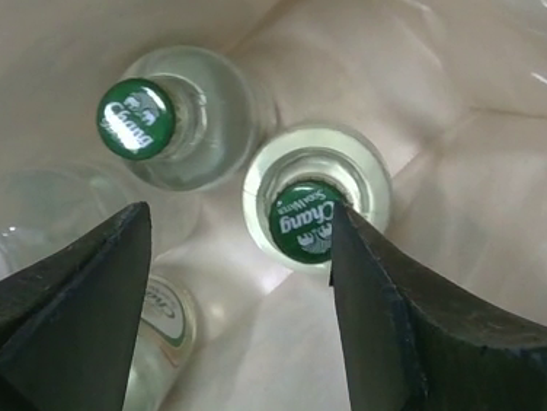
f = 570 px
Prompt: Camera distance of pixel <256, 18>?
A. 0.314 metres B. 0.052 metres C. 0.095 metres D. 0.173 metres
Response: A

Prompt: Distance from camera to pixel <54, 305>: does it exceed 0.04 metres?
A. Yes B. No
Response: A

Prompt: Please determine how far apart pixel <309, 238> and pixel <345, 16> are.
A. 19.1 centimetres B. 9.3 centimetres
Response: A

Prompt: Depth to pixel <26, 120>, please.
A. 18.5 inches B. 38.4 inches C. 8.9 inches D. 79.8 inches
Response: C

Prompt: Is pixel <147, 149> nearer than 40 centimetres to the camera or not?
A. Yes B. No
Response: A

